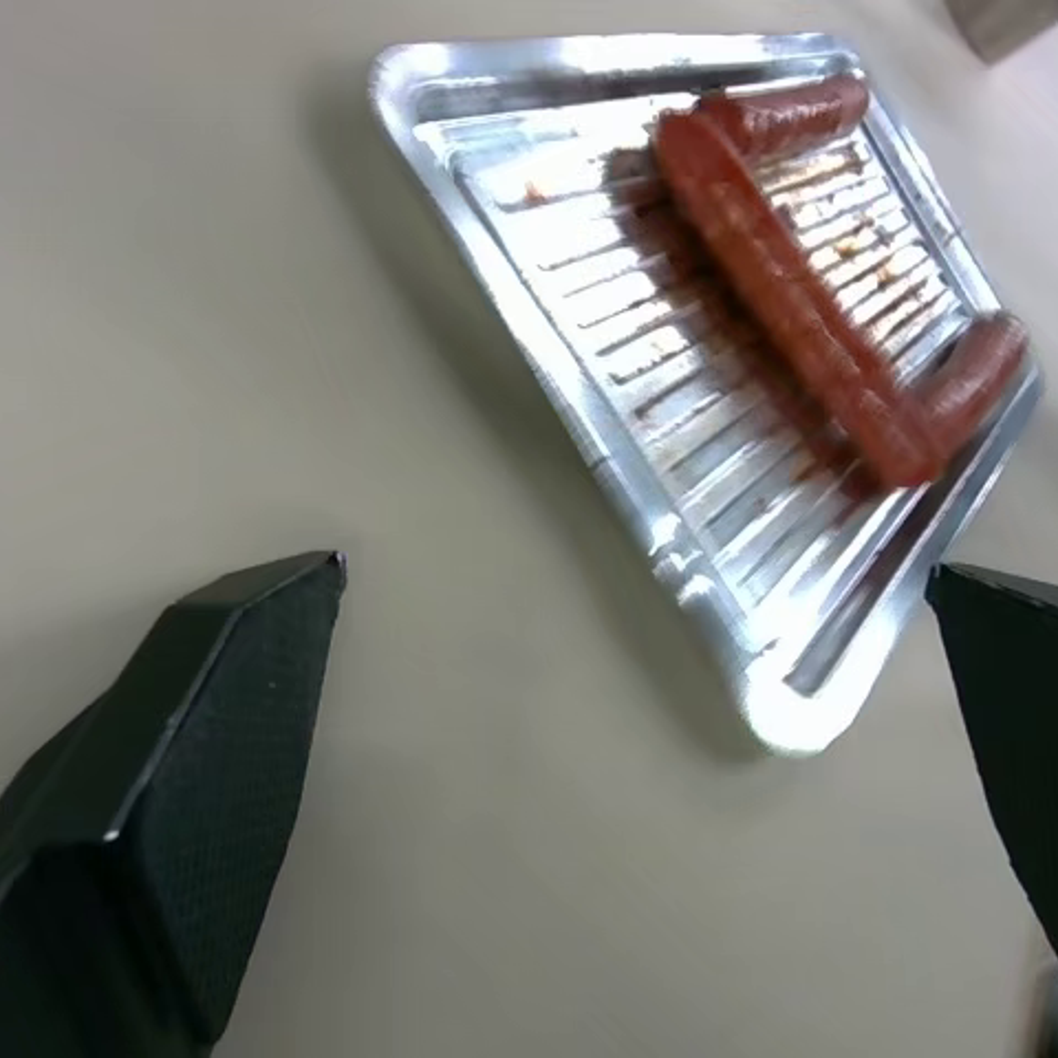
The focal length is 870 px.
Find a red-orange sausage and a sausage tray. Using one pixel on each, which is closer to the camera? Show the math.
Red-orange sausage: pixel (966, 386), depth ≈ 22.5 cm
Sausage tray: pixel (801, 574), depth ≈ 17.5 cm
Compare the depths: 17.5 < 22.5
Closer to the camera: sausage tray
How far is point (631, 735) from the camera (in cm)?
12.7
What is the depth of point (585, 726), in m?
0.123
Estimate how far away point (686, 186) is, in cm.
18.5
